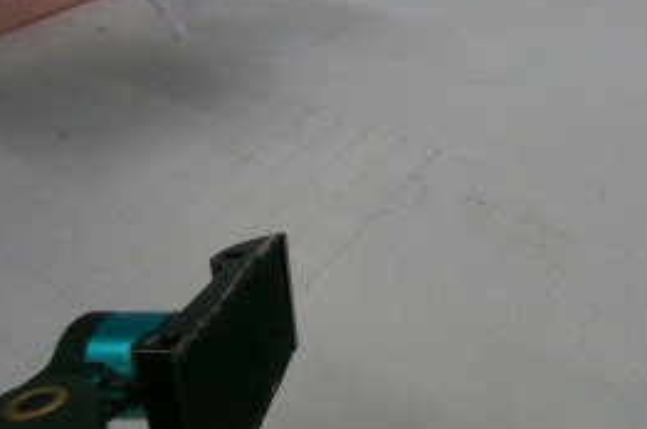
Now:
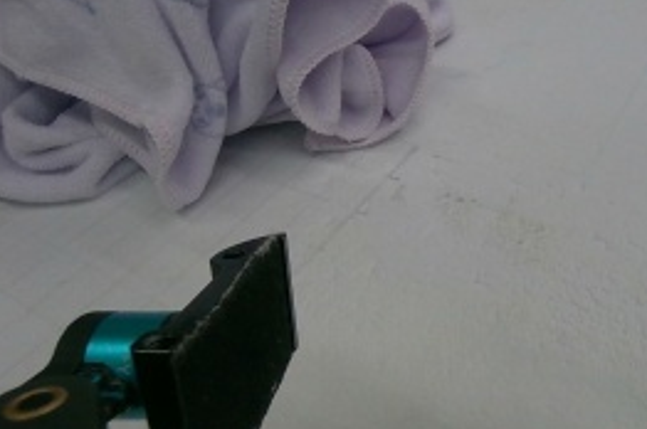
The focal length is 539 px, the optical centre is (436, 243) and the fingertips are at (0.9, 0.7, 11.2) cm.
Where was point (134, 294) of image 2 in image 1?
[165, 284]
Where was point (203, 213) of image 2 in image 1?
[229, 207]
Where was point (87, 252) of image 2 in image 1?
[117, 241]
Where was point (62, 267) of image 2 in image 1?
[93, 255]
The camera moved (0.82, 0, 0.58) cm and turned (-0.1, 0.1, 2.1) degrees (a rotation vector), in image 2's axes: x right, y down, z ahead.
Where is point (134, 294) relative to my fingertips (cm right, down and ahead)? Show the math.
Match in image 1: (165, 284)
Lens distortion: small
Without the rotation = (165, 284) rotated by (0.1, -0.1, -2.1) degrees = (166, 293)
Disparity in x = 166 − 134 = 32 px
Pixels from centre = 166 − 436 = -270 px
Depth = (focal length × move right − pixels from centre × move ahead) ÷ disparity = (539 × 0.82 − (-270) × 0.58) ÷ 32 = (441.98 − (-156.6)) ÷ 32 = 598.58 ÷ 32 = 18.7 cm
Right of the camera = (x − centre x) × depth ÷ focal length = (134 − 436) × 18.7 ÷ 539 = -10.5 cm
Down from the camera = (y − centre y) × depth ÷ focal length = (294 − 243) × 18.7 ÷ 539 = 1.8 cm
From the fingertips = (right, down, depth) − fingertips = (-10.5, 1.8, 18.7) − (0.9, 0.7, 11.2) = (-11.4, 1.1, 7.5) cm
If I closed now, would that point be between the fingertips? no
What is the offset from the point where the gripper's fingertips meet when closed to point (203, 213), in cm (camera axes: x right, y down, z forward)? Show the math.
Match in image 1: (229, 207)
Lens distortion: small
Without the rotation = (229, 207) rotated by (0.1, -0.1, -2.1) degrees = (227, 214)
Disparity in x = 227 − 203 = 24 px
Pixels from centre = 227 − 436 = -209 px
Depth = (focal length × move right − pixels from centre × move ahead) ÷ disparity = (539 × 0.82 − (-209) × 0.58) ÷ 24 = (441.98 − (-121.22)) ÷ 24 = 563.2 ÷ 24 = 23.5 cm
Right of the camera = (x − centre x) × depth ÷ focal length = (203 − 436) × 23.5 ÷ 539 = -10.2 cm
Down from the camera = (y − centre y) × depth ÷ focal length = (213 − 243) × 23.5 ÷ 539 = -1.3 cm
From the fingertips = (right, down, depth) − fingertips = (-10.2, -1.3, 23.5) − (0.9, 0.7, 11.2) = (-11.1, -2.0, 12.3) cm
If I closed now, would that point be between the fingertips? no
